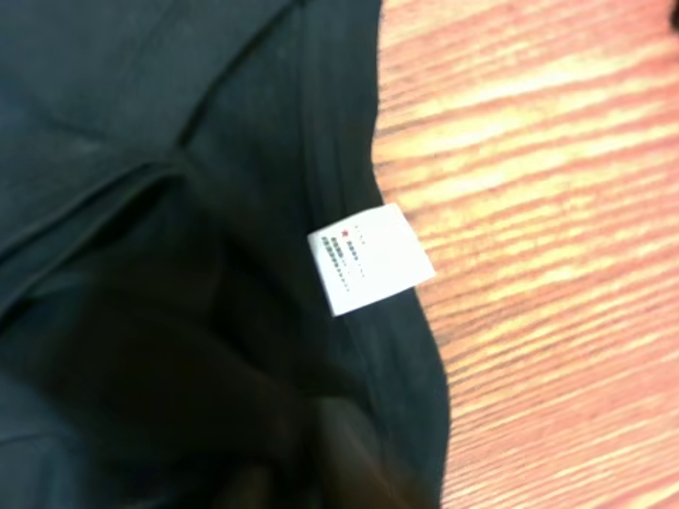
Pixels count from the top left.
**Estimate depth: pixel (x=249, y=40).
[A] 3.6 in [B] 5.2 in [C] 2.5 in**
[B]

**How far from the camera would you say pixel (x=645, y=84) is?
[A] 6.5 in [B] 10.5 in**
[A]

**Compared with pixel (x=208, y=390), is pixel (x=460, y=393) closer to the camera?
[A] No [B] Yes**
[A]

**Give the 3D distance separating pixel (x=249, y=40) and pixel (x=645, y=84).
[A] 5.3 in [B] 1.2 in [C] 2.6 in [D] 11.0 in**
[A]

